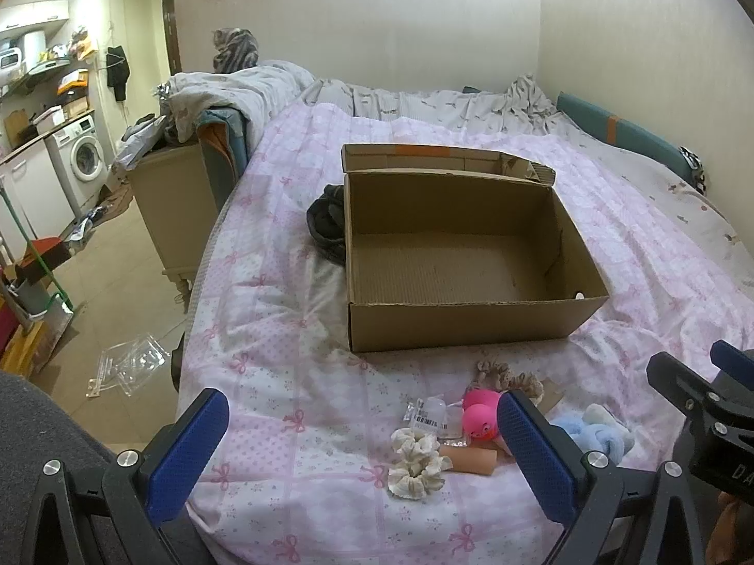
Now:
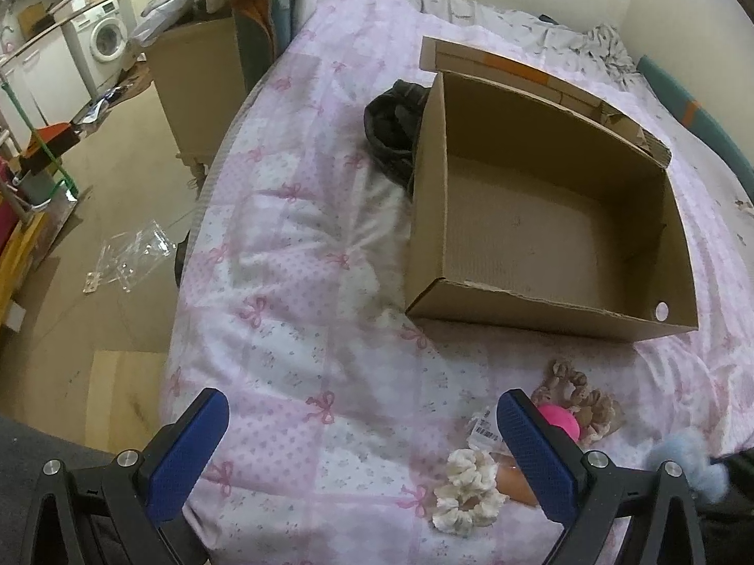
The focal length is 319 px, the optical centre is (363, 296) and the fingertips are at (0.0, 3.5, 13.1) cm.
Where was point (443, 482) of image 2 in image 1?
[397, 462]
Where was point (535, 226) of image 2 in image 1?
[451, 270]
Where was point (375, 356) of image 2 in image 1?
[329, 378]
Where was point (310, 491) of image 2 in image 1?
[289, 476]
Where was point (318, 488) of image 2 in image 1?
[295, 474]
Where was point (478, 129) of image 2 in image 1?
[386, 209]
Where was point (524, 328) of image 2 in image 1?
[452, 345]
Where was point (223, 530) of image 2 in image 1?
[221, 513]
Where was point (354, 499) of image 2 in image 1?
[323, 476]
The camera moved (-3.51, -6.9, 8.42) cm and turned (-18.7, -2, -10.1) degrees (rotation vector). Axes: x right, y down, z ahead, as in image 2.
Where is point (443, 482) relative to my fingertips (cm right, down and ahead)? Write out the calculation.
Match in image 1: (397, 462)
Lens distortion: too large to triangulate
Depth by eye ≈ 18.7 cm
Right of the camera ≈ 5.5 cm
Down from the camera ≈ 12.7 cm
From the fingertips = (right, down, depth) - fingertips = (5.5, 12.7, 18.7) - (0.0, 3.5, 13.1) = (5.5, 9.2, 5.6) cm
Would the fingertips close on that exact spot? no
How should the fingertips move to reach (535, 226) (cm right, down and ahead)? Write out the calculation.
Match in image 1: (451, 270)
Lens distortion: too large to triangulate
Depth by eye ≈ 29.0 cm
Right of the camera ≈ 17.8 cm
Down from the camera ≈ -7.3 cm
From the fingertips = (right, down, depth) - fingertips = (17.8, -7.3, 29.0) - (0.0, 3.5, 13.1) = (17.8, -10.8, 15.9) cm
Would the fingertips close on that exact spot? no
